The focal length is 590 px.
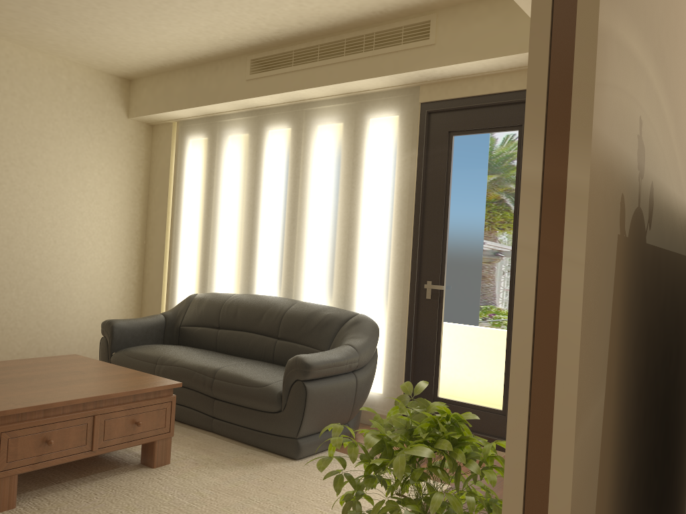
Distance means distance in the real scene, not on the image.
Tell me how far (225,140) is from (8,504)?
373 centimetres

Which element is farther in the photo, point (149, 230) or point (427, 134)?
point (149, 230)

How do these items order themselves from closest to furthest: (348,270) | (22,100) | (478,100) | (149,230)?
(478,100)
(348,270)
(22,100)
(149,230)

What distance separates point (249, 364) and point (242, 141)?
7.44 ft

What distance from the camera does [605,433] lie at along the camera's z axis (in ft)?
3.58

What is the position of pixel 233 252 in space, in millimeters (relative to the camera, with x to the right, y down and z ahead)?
(-1023, -41, 5551)

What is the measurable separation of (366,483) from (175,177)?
530 centimetres

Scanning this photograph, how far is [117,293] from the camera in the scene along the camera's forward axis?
6.18 m

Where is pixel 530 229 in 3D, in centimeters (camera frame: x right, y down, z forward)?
(31, -5, 99)

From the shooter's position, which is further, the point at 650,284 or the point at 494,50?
the point at 494,50

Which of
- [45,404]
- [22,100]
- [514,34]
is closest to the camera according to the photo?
[45,404]

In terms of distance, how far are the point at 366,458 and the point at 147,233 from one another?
18.1 feet

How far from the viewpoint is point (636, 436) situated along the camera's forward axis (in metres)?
1.33

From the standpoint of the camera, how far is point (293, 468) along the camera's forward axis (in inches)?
139

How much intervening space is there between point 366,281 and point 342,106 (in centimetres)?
144

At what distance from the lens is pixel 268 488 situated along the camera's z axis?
3.20m

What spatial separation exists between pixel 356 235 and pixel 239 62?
190cm

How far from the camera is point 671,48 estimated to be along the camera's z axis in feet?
4.83

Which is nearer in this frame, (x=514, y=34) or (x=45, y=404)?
(x=45, y=404)

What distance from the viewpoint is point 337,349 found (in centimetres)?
399

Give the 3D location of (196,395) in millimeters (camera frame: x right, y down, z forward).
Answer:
(-1041, 988, 4224)

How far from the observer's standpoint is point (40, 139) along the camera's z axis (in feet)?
18.0

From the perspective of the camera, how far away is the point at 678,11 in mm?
1536
